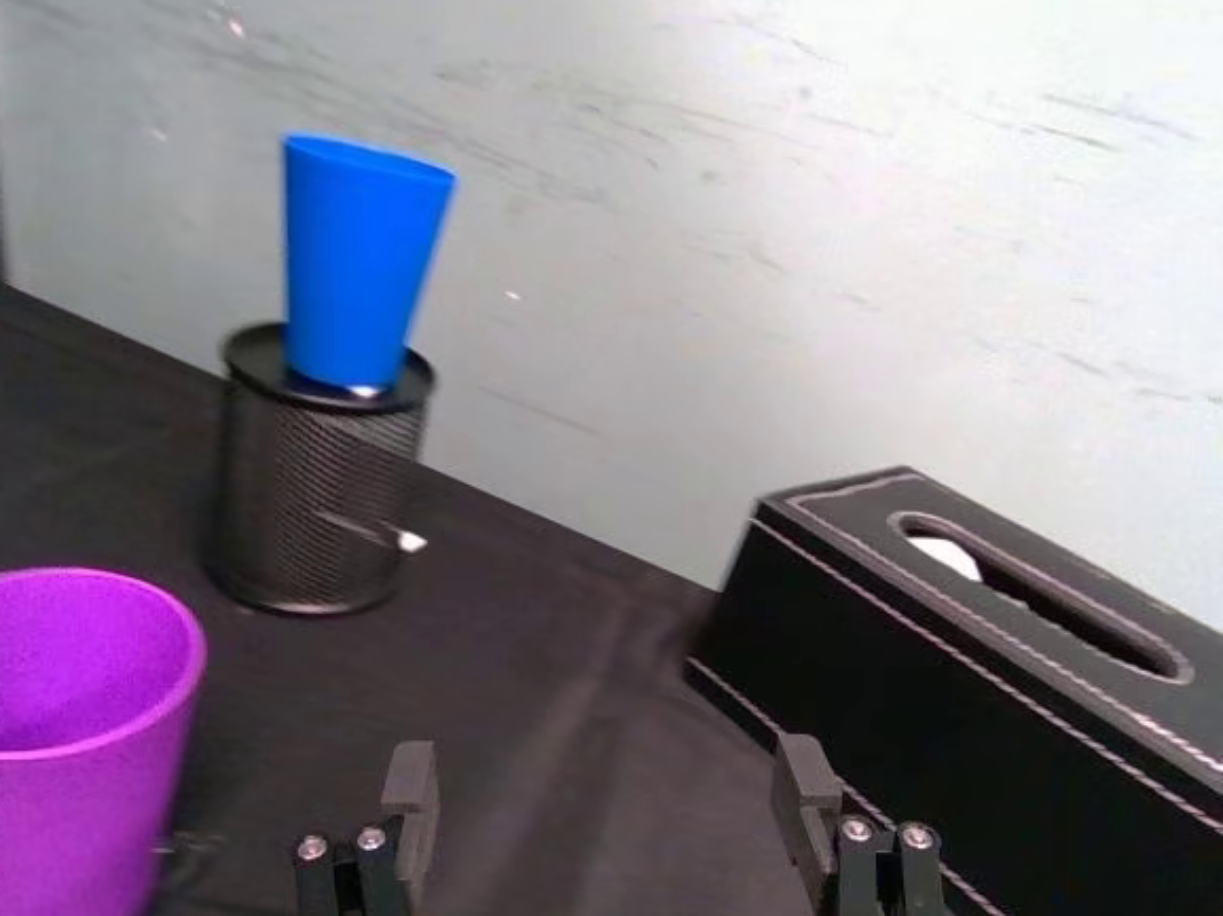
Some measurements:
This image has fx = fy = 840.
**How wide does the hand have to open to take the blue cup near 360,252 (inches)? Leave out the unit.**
2.0

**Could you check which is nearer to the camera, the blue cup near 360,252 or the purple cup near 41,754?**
purple cup

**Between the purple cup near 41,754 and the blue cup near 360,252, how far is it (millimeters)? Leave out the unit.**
189

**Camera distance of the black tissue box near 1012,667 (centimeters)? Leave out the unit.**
25.8

